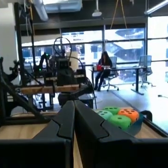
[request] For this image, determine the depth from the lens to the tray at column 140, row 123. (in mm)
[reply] 702 mm
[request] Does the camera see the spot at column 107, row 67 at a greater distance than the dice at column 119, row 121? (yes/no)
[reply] yes
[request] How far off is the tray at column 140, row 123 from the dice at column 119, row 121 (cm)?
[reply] 14.6 cm
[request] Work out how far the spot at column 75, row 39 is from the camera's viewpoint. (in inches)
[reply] 189.2 in
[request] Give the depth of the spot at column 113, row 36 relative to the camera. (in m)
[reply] 4.930 m
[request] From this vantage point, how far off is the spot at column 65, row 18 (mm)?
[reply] 4661 mm
